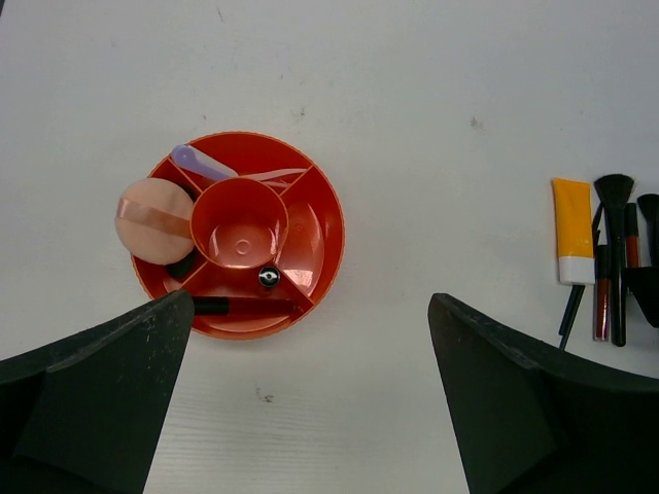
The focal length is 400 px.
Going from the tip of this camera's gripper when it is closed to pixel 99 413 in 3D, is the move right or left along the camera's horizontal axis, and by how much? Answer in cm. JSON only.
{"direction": "left", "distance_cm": 4.5}

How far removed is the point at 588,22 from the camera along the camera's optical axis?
49.2 centimetres

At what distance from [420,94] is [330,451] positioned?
1.207ft

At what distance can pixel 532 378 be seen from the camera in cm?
7.5

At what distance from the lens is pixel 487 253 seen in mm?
412

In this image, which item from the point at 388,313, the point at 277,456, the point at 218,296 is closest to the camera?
the point at 218,296

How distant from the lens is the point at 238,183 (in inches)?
10.54

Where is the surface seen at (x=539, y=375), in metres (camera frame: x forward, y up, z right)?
(0.074, -0.023, 0.040)

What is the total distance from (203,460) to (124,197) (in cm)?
22.5

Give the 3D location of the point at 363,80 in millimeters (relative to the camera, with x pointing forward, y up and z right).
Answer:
(422, 182, 41)

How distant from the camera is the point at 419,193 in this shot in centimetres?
41.1

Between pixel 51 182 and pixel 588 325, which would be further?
pixel 588 325

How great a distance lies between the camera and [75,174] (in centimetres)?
35.5

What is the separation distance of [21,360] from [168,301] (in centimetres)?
5.0

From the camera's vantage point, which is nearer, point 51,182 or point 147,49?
point 51,182

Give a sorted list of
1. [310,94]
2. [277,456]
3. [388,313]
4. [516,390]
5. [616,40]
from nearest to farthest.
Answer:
[516,390], [277,456], [388,313], [310,94], [616,40]

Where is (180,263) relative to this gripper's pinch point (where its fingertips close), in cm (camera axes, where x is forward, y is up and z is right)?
(13.0, 1.0, -9.5)

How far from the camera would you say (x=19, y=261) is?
33.4cm

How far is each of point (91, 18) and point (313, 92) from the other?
0.734 ft

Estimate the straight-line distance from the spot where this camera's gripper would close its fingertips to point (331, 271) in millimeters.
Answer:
146

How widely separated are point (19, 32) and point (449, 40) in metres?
0.433

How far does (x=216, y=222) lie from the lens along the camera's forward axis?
0.319 m

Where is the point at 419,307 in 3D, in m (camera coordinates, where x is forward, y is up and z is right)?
(0.389, -0.052, 0.091)

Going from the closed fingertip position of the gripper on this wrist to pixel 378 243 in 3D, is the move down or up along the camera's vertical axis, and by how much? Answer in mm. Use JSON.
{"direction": "up", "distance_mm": 27}

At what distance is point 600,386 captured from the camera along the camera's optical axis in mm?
61

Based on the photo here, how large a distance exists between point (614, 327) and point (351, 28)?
42.3cm
